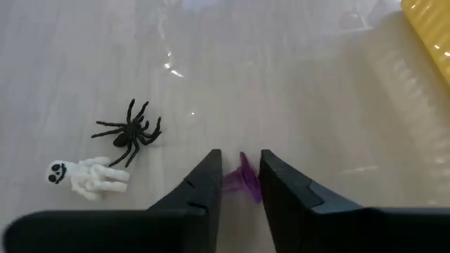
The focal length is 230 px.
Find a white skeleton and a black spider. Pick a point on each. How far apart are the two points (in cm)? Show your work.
White skeleton: pixel (89, 176), depth ≈ 10.1 cm
Black spider: pixel (133, 133), depth ≈ 11.5 cm
Gap across the image ≈ 2.3 cm
Depth gap = 11.5 - 10.1 = 1.4 cm
Straight-line distance = √(gap across the image² + depth gap²) = √(2.3² + 1.4²) = 2.7 cm
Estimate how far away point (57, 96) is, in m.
0.125
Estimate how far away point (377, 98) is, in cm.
12.4
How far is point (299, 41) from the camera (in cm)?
13.7
